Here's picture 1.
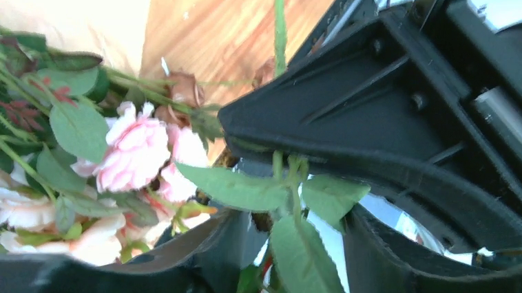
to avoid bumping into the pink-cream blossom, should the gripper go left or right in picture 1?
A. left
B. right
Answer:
B. right
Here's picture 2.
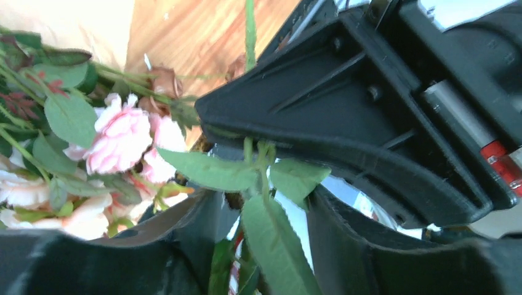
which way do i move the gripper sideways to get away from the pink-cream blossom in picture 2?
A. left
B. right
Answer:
B. right
